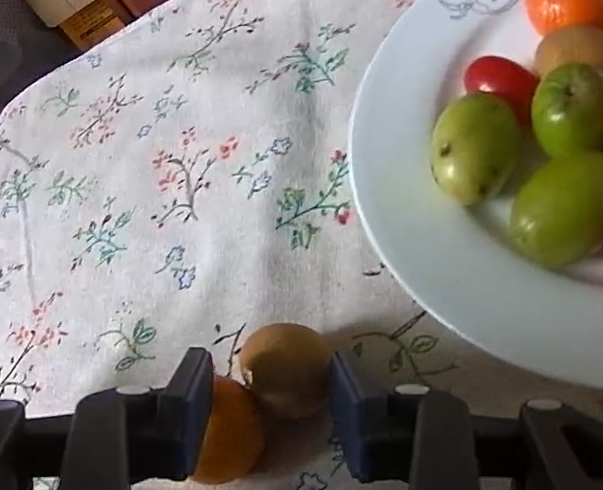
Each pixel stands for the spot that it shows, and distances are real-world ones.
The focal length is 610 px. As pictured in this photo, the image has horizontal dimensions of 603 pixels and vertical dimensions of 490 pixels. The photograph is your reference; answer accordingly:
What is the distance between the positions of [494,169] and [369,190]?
43mm

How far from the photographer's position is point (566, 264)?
0.504ft

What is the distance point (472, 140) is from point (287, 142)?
0.096 m

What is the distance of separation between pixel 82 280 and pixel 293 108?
0.123 m

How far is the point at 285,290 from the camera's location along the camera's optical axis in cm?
20.9

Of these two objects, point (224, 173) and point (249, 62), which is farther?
point (249, 62)

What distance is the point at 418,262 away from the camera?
0.172m

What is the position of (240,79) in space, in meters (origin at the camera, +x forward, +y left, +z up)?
(0.288, 0.029, 0.080)

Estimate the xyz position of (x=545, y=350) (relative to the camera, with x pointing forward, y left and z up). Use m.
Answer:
(0.141, -0.060, -0.026)

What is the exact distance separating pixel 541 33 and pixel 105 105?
0.841 feet

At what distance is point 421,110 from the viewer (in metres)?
0.209

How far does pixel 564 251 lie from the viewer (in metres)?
0.149

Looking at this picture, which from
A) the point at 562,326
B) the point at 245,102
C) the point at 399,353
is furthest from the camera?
the point at 245,102

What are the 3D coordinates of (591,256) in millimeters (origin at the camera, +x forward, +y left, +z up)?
(154, -79, -4)

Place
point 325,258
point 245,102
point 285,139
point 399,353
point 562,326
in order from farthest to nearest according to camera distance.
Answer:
point 245,102, point 285,139, point 325,258, point 399,353, point 562,326

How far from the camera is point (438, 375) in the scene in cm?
16.7

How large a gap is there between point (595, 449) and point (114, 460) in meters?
0.067

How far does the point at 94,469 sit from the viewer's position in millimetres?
71

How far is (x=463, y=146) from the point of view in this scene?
17.0 centimetres

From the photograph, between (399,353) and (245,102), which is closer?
(399,353)

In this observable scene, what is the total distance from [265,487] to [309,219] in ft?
0.319

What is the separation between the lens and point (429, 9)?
0.232 metres

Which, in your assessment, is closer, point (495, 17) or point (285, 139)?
point (495, 17)
